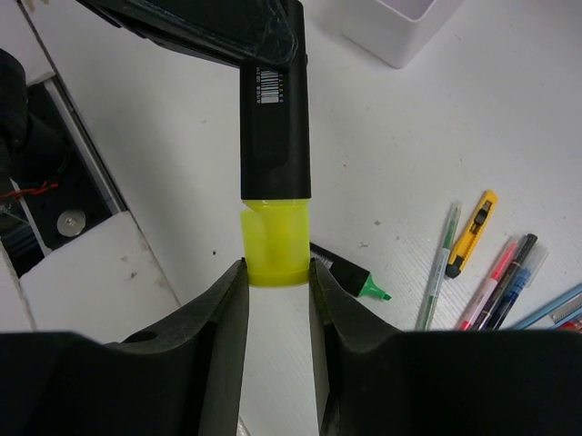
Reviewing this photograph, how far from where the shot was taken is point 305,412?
317 mm

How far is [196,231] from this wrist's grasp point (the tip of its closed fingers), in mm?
236

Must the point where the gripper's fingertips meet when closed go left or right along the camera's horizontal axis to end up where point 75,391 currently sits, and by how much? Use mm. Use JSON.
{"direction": "left", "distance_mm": 16}

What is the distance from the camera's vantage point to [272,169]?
0.127m

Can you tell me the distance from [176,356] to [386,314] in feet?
1.014

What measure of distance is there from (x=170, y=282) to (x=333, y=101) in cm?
26.0

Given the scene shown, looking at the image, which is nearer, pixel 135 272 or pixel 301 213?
pixel 301 213

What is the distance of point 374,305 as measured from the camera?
340 millimetres

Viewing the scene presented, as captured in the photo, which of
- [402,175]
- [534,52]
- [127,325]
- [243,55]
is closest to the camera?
[243,55]

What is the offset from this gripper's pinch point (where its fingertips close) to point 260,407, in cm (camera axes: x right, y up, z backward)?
(-2.4, -14.8, -17.0)

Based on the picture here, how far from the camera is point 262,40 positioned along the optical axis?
12.5 cm

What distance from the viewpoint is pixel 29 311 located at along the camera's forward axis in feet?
1.146

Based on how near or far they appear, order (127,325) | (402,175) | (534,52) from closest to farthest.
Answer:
1. (127,325)
2. (402,175)
3. (534,52)

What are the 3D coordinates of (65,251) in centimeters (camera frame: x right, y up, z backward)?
(-23.1, -3.1, -36.3)

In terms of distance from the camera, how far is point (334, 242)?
35.8 centimetres

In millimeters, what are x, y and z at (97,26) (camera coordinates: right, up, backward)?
(-244, 243, -445)

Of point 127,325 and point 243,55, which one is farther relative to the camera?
point 127,325

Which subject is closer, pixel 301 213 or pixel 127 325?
pixel 301 213

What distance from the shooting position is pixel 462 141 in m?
0.384

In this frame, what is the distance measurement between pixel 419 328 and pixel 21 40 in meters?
0.567

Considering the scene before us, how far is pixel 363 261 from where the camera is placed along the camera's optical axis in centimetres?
35.2

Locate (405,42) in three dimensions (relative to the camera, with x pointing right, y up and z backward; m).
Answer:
(0.117, 0.186, -0.372)

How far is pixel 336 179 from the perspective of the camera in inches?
14.82

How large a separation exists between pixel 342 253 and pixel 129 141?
26.4 cm

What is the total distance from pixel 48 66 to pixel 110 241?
0.241 m

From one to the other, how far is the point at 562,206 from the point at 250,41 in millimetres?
375

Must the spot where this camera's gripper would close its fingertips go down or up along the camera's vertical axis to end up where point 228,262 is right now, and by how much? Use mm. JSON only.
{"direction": "down", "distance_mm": 23}
